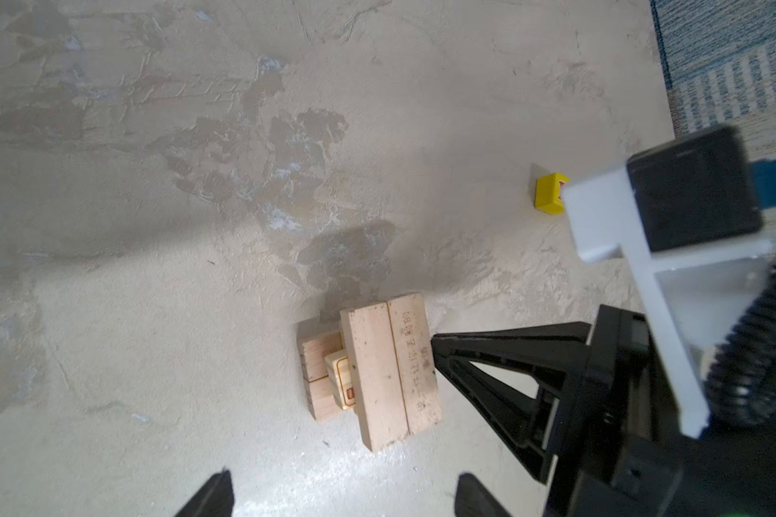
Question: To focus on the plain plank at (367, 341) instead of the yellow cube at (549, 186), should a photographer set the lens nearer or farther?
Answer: Nearer

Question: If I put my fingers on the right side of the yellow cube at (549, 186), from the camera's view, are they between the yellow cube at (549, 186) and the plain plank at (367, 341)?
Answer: No

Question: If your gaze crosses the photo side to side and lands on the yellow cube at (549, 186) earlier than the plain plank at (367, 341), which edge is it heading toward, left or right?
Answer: Left

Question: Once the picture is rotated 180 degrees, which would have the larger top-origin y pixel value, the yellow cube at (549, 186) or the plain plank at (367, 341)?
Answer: The yellow cube

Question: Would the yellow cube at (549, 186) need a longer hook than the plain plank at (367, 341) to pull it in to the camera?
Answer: Yes

